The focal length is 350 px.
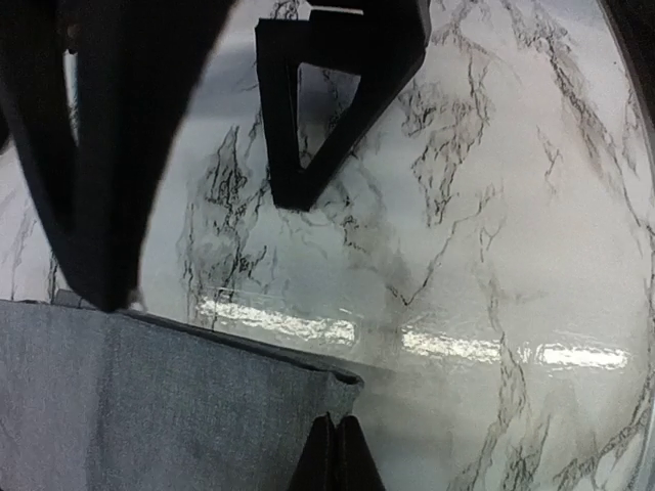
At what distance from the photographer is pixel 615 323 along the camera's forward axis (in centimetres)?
11.2

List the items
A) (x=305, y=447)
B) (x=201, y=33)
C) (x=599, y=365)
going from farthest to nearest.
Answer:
(x=599, y=365) > (x=305, y=447) > (x=201, y=33)

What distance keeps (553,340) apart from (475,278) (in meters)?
0.04

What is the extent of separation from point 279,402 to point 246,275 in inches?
2.05

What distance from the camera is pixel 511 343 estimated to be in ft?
0.39

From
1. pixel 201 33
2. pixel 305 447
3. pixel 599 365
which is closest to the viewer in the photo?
pixel 201 33

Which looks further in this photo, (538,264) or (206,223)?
(206,223)

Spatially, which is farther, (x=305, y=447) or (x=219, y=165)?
(x=219, y=165)

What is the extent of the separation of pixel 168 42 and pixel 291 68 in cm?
11.3

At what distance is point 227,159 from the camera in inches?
5.87

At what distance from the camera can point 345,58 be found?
0.378 ft

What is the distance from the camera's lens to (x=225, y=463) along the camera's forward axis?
0.396 ft

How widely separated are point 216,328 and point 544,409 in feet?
0.45

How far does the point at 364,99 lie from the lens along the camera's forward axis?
11.8 centimetres

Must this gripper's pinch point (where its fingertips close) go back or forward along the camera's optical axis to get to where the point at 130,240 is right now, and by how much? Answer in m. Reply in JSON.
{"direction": "back", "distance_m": 0.051}

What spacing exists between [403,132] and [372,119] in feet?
0.09

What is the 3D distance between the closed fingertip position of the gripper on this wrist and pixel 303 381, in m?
0.03

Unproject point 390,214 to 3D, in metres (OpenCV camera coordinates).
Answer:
(0.022, -0.015, 0.134)

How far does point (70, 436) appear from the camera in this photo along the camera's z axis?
132 mm

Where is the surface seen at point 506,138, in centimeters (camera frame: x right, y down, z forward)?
(7.6, -5.0, 13.5)

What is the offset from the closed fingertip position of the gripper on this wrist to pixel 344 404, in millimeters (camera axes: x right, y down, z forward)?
(3, 4, 27)

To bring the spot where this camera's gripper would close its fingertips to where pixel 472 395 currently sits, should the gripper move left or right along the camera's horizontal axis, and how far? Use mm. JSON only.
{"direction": "right", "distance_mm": 51}

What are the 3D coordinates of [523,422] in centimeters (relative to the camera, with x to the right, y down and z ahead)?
(7.4, 6.7, 11.0)

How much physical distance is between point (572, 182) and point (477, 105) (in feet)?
0.18

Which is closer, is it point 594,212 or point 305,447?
point 305,447

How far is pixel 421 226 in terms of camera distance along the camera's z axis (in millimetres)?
132

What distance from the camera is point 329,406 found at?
121mm
